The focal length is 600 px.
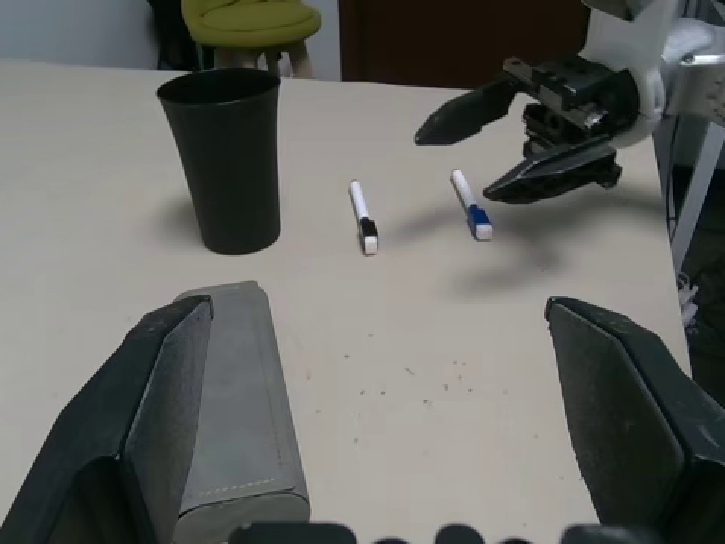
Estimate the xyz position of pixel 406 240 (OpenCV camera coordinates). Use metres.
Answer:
(0.032, -0.023, 0.438)

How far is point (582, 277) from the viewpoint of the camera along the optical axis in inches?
15.42

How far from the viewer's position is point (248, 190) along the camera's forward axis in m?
0.402

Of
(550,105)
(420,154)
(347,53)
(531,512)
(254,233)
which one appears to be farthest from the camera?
(347,53)

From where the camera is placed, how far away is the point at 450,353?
337 millimetres

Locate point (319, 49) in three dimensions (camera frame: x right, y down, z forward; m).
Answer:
(-0.150, -0.777, 2.090)

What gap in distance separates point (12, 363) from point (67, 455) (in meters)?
0.308

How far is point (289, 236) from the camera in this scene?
1.472ft

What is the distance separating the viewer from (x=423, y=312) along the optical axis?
0.368m

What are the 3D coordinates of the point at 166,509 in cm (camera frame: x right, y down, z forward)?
(-3.0, 3.7, 9.0)

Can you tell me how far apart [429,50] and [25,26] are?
1.182 m

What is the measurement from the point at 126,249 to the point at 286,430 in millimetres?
241

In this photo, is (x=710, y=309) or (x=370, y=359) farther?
(x=710, y=309)

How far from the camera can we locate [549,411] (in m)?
0.298

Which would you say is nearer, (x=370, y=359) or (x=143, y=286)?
(x=370, y=359)

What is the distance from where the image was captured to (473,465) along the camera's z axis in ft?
0.894

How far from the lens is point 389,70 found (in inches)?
78.57

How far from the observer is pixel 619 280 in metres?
0.388

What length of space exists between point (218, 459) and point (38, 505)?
0.611 ft

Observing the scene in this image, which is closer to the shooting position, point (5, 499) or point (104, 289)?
point (5, 499)

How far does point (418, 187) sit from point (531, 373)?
0.753 feet

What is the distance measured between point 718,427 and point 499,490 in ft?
0.643

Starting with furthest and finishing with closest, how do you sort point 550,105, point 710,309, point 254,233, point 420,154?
point 710,309
point 420,154
point 254,233
point 550,105
